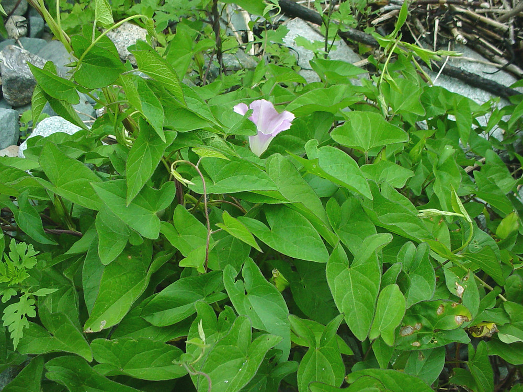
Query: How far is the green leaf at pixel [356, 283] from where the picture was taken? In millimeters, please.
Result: 464 mm
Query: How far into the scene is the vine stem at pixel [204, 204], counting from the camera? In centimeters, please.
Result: 49.6 cm
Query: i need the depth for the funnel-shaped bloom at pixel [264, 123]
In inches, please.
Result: 22.9 in
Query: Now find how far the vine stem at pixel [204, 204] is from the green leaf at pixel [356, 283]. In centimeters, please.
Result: 14.5 cm
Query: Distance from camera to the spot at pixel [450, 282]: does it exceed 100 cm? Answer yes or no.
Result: no
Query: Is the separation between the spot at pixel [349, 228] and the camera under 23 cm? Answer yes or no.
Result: no
